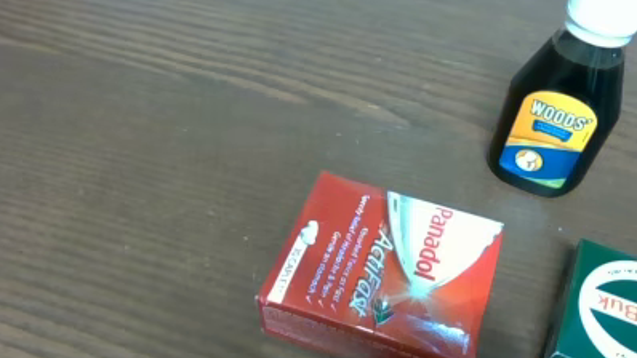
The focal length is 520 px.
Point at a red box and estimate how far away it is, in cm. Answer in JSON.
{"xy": [375, 290], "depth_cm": 20.4}
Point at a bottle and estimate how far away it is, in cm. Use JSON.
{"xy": [560, 109], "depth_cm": 23.7}
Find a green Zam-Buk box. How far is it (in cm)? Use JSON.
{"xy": [634, 341], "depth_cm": 20.7}
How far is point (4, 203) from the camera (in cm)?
24.9
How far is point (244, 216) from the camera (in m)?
0.257
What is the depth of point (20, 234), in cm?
24.0
